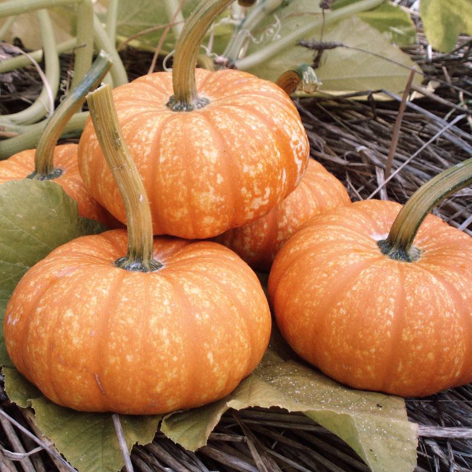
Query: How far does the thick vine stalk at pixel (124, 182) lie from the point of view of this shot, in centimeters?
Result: 32.9 cm.
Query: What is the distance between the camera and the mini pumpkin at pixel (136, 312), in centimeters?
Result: 31.4 cm.
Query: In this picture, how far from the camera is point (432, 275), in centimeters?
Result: 34.8 cm.
